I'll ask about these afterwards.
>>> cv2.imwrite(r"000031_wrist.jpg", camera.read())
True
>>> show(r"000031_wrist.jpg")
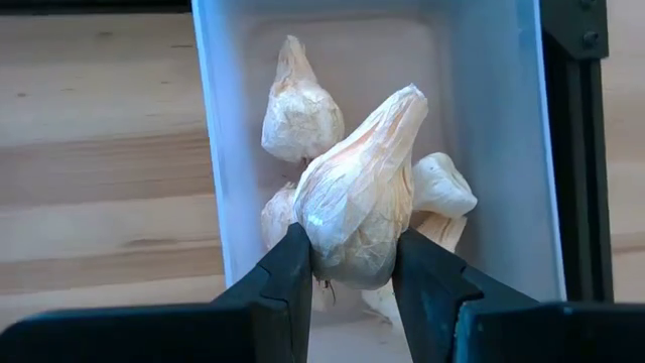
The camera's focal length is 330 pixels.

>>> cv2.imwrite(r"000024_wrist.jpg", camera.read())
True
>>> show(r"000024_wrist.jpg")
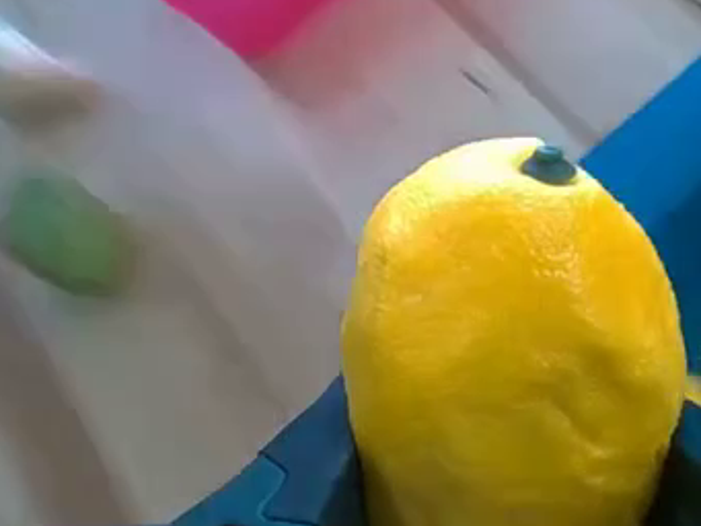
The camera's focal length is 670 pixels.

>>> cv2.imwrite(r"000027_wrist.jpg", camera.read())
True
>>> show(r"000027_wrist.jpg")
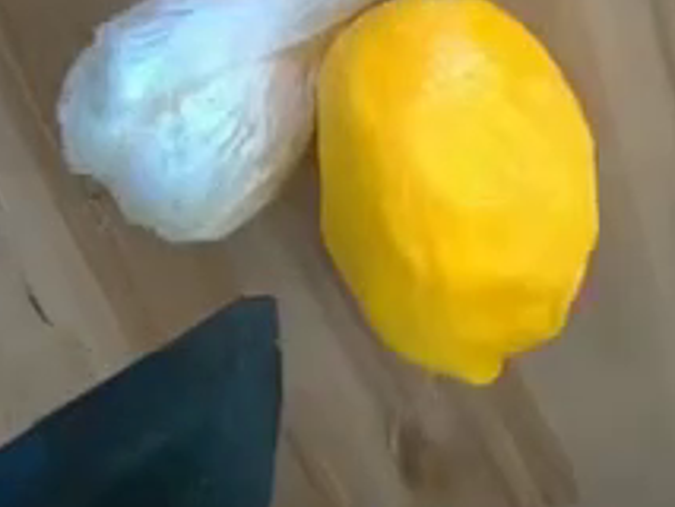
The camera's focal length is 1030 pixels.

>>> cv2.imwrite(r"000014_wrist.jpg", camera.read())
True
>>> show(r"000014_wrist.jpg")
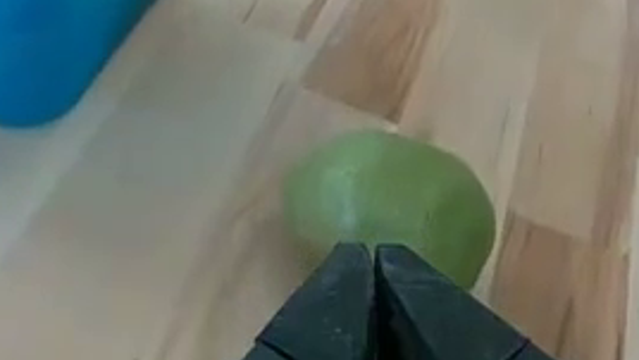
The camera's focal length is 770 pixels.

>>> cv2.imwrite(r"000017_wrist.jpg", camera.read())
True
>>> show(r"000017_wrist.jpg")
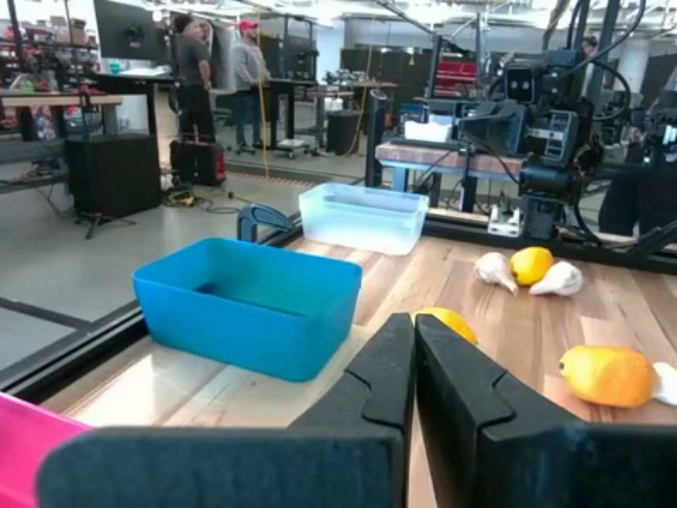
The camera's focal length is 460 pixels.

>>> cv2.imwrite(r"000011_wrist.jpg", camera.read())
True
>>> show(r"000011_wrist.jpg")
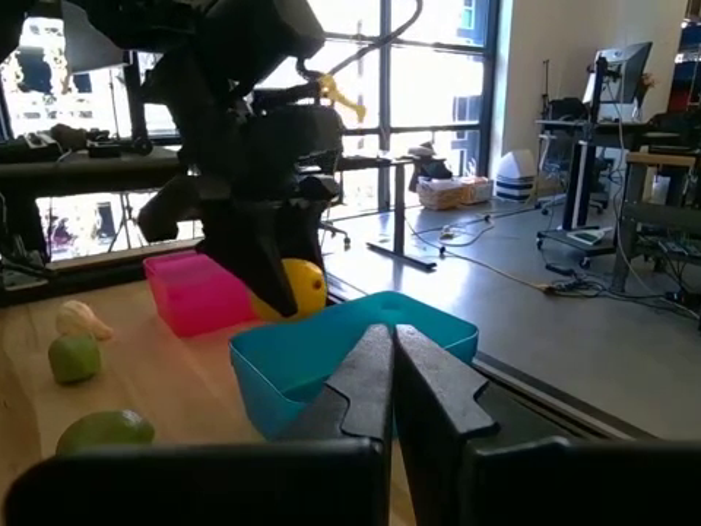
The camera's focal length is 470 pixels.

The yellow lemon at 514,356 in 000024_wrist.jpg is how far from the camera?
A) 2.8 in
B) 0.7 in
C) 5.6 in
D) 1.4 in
A) 2.8 in
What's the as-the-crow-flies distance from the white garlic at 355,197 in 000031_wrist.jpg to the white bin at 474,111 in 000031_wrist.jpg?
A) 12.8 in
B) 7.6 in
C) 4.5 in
C) 4.5 in
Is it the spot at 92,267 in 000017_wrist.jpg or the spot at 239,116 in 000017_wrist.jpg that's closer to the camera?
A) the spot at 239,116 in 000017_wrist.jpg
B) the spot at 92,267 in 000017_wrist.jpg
B) the spot at 92,267 in 000017_wrist.jpg
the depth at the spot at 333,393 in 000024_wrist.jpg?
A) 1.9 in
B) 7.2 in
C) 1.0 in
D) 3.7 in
D) 3.7 in
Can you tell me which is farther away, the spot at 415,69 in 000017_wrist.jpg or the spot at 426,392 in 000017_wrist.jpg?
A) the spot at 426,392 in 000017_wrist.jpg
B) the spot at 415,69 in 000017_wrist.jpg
B) the spot at 415,69 in 000017_wrist.jpg
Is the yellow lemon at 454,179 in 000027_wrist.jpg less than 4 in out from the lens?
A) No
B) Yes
A) No
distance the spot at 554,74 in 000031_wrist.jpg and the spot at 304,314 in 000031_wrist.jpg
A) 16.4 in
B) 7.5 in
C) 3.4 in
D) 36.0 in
B) 7.5 in
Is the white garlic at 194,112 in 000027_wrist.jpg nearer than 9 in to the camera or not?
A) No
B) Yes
B) Yes
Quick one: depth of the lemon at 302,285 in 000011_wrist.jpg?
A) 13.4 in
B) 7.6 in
A) 13.4 in
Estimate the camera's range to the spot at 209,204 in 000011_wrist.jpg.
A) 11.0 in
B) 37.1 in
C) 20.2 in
A) 11.0 in
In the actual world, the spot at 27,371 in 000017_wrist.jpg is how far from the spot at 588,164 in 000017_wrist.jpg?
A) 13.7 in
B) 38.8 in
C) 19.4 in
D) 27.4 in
D) 27.4 in
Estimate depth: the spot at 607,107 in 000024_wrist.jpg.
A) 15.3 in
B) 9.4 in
B) 9.4 in
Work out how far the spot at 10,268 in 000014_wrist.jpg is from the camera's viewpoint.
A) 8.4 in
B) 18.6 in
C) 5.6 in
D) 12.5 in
A) 8.4 in
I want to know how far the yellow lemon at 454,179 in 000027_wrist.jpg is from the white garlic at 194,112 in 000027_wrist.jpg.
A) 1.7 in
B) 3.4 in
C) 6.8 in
A) 1.7 in
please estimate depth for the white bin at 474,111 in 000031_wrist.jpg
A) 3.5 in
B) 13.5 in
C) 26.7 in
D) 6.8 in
D) 6.8 in
